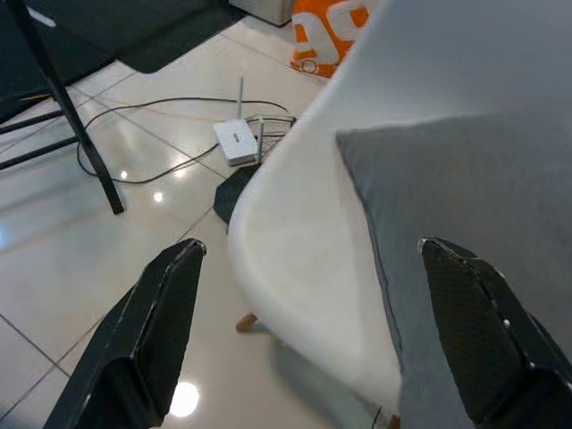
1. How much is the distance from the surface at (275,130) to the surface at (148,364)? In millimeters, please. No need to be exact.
1039 millimeters
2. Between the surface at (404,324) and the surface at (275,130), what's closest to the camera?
The surface at (404,324)
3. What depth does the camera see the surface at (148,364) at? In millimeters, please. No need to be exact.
72 millimeters
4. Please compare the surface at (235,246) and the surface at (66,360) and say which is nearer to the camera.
The surface at (235,246)
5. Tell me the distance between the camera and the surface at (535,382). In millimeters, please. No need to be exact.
65 millimeters
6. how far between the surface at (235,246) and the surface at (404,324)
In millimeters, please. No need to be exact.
200 millimeters
